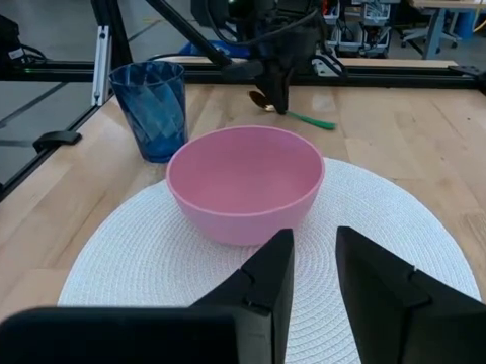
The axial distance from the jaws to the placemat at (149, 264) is 6 in.
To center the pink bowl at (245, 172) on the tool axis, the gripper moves 2 in left and 3 in down.
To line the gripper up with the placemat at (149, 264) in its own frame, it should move 5 in left and 5 in down.
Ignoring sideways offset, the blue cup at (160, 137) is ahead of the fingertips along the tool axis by 13 in.
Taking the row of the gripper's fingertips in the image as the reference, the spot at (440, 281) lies below it.
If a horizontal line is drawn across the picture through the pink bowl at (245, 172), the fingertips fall below it.
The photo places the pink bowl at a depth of 15 in.
